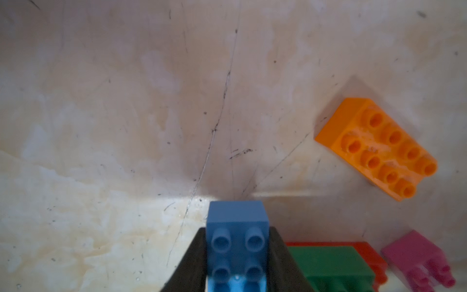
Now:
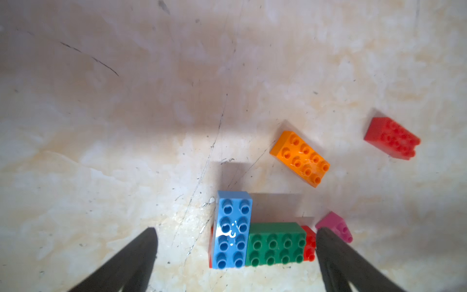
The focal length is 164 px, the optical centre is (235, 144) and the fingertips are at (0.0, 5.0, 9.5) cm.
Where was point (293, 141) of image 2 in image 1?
[368, 120]
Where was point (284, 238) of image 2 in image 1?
[333, 284]
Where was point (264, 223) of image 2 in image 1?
[299, 244]
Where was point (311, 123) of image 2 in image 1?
[402, 81]
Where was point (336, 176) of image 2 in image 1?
[435, 176]
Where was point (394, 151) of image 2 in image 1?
out of view
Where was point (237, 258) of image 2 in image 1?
out of view
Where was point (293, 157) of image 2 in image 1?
[365, 150]
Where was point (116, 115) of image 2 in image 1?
[53, 83]
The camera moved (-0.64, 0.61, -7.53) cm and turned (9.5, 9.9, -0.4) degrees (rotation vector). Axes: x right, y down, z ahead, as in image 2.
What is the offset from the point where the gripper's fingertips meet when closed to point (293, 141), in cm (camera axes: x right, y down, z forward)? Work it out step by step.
Same point in image 1: (368, 120)
Lens distortion: small
Without the rotation = (368, 120) rotated by (-9.5, -9.9, 0.4) degrees = (326, 149)
Parallax in x = 326 - 293 = 33 px
Pixels from centre = 326 - 235 = 91 px
Depth = (focal length * move right - pixels from centre * move ahead) / parallax = (164 * (-0.64) - 91 * (-7.53)) / 33 = (-104.96 - (-685.23)) / 33 = 580.27 / 33 = 17.6 cm
Right of the camera = (x - centre x) * depth / focal length = (293 - 235) * 17.6 / 164 = 6.2 cm
Down from the camera = (y - centre y) * depth / focal length = (141 - 144) * 17.6 / 164 = -0.3 cm
Offset = (right, down, depth) - fingertips = (6.2, -0.3, 17.6) - (0.0, 5.0, 9.5) = (6.2, -5.3, 8.1) cm
If I closed now, would that point be between the fingertips? no
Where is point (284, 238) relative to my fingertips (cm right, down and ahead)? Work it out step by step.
Same point in image 1: (333, 284)
Lens distortion: small
Without the rotation = (333, 284) rotated by (-9.5, -9.9, 0.4) degrees = (309, 323)
Parallax in y = 323 - 238 = 85 px
Pixels from centre = 323 - 144 = 179 px
Depth = (focal length * move down - pixels from centre * move ahead) / parallax = (164 * 0.61 - 179 * (-7.53)) / 85 = (100.04 - (-1347.87)) / 85 = 1447.91 / 85 = 17.0 cm
Right of the camera ≈ 5.1 cm
Down from the camera ≈ 9.0 cm
Offset = (right, down, depth) - fingertips = (5.1, 9.0, 17.0) - (0.0, 5.0, 9.5) = (5.1, 4.0, 7.5) cm
If I closed now, would that point be between the fingertips? no
